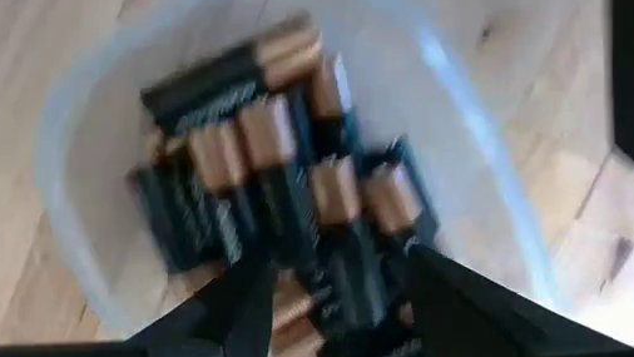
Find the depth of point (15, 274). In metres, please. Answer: About 0.128 m.
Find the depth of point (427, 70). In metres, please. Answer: About 0.140 m.
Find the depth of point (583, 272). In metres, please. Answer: About 0.159 m.
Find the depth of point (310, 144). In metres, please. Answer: About 0.113 m.
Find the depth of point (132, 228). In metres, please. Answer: About 0.131 m.
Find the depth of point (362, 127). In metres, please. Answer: About 0.139 m.
